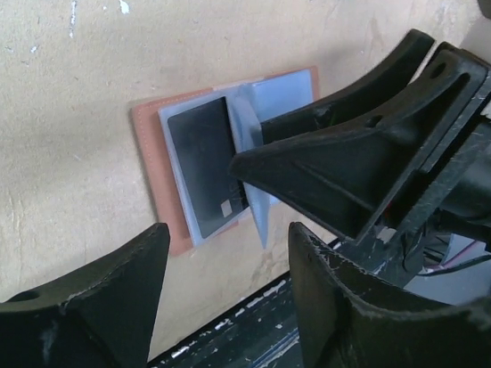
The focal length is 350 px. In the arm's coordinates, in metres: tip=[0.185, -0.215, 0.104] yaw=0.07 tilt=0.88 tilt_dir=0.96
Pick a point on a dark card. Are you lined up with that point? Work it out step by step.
Dark card: pixel (207, 164)
Spot straight below the gripper: (144, 188)
Error right in the image ≈ 0.043 m
Error up in the image ≈ 0.012 m
Image right, in the arm's axes = (cos(yaw), sin(yaw)) = (cos(0.07), sin(0.07)) = (0.998, 0.070)
Image up, in the arm's axes = (-sin(yaw), cos(yaw)) = (-0.070, 0.998)
Move = error right × image right + error up × image up = 0.043 × (0.998, 0.070) + 0.012 × (-0.070, 0.998) = (0.042, 0.015) m
New position = tip + move = (0.185, -0.215) + (0.042, 0.015) = (0.227, -0.200) m
Distance to move = √(0.042² + 0.015²) = 0.045 m
Lined up (within 0.02 m)? 0.045 ≥ 0.02, so no
